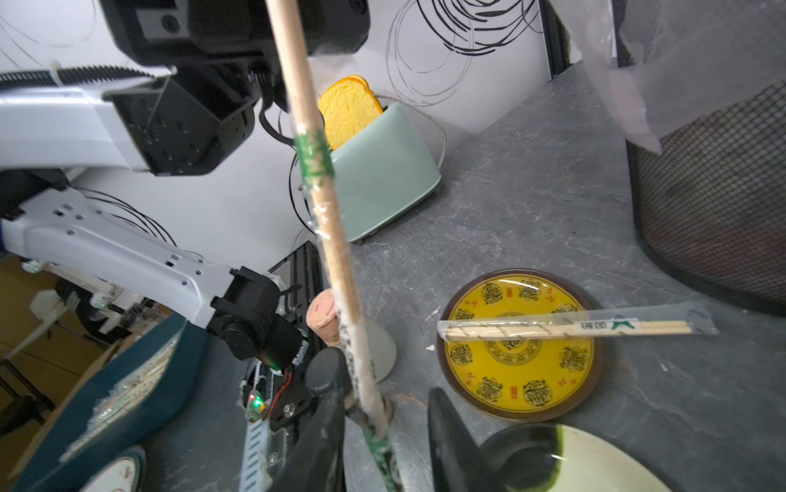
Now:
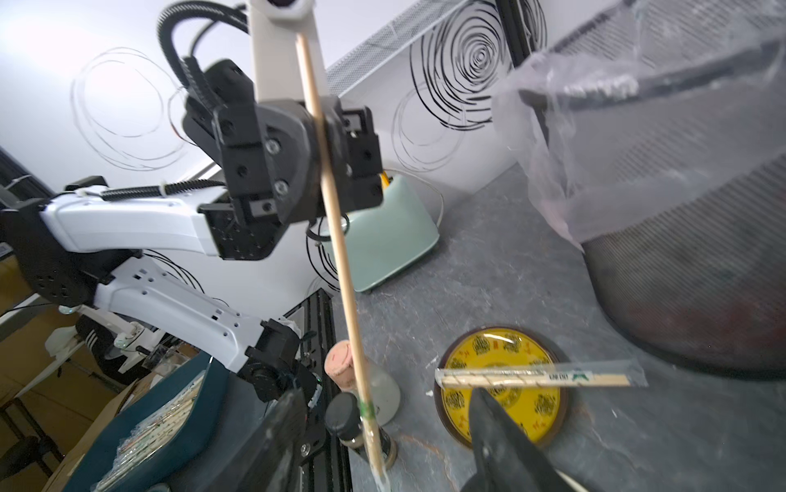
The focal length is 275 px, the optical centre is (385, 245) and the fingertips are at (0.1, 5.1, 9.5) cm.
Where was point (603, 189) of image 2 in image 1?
[724, 24]
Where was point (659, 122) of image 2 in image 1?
out of view
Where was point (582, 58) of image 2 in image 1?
out of view
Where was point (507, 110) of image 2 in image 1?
out of view
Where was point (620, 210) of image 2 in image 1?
[750, 62]
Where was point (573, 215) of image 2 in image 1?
[661, 88]
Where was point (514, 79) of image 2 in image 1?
out of view
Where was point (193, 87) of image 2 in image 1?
out of view
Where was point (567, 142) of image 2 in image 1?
out of view
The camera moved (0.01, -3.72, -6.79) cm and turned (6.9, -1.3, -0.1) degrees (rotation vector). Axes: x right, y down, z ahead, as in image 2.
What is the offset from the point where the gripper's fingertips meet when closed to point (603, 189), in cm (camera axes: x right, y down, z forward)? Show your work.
In image 1: (724, 24)
Lens distortion: small
Corrected for the turn = (724, 24) rotated by (-6.9, 1.3, 0.1) degrees = (711, 69)
Disparity in y = 69 − 189 = -120 px
Pixels from centre = 69 − 245 = -176 px
Depth = (focal length × move down − pixels from centre × move ahead) / disparity = (275 × (-3.72) − (-176) × (-6.79)) / (-120) = (-1023 − 1195.04) / (-120) = -2218.04 / (-120) = 18.5 cm
Right of the camera ≈ 14.7 cm
Down from the camera ≈ -3.5 cm
Offset = (right, down, depth) − fingertips = (14.7, -3.5, 18.5) − (0.1, 5.1, 9.5) = (14.6, -8.6, 9.0) cm
Is that point where the fingertips would close? no
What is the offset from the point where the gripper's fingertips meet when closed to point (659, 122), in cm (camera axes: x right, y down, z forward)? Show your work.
In image 1: out of view, so can't triangulate
Estimated depth ≈ 14.1 cm
Right of the camera ≈ 14.1 cm
Down from the camera ≈ -5.9 cm
Offset = (right, down, depth) − fingertips = (14.1, -5.9, 14.1) − (0.1, 5.1, 9.5) = (14.0, -11.0, 4.6) cm
Is that point where the fingertips would close? no
